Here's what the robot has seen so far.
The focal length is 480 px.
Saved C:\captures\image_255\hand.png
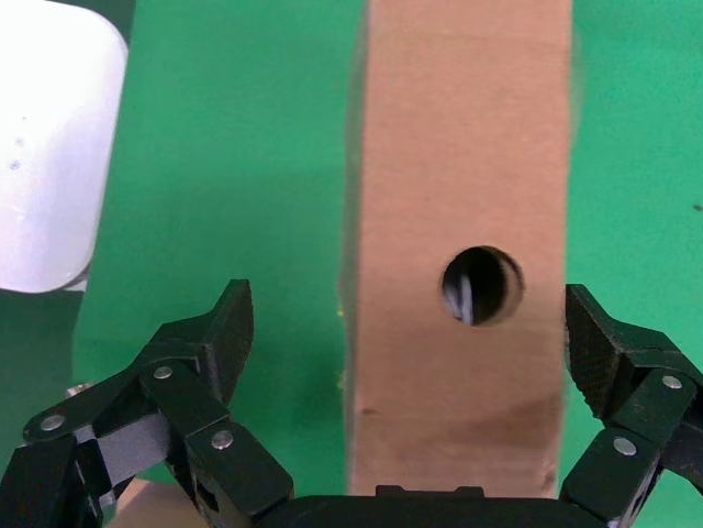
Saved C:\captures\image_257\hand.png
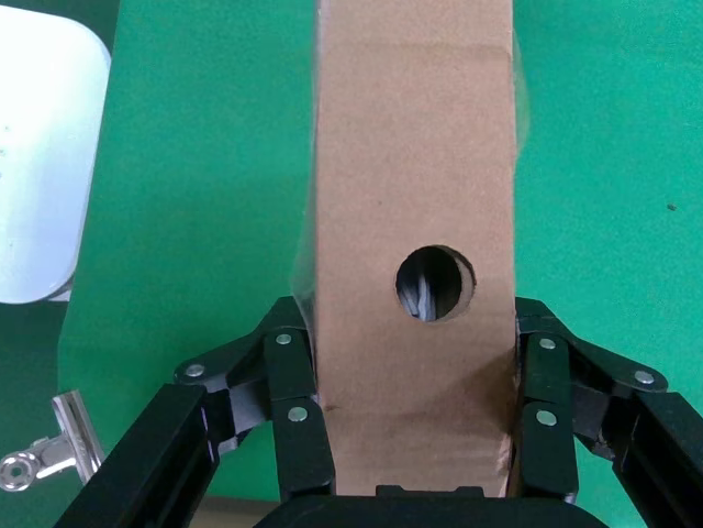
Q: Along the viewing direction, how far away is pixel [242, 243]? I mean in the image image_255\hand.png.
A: around 352 mm
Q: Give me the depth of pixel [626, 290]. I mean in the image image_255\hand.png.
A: around 342 mm
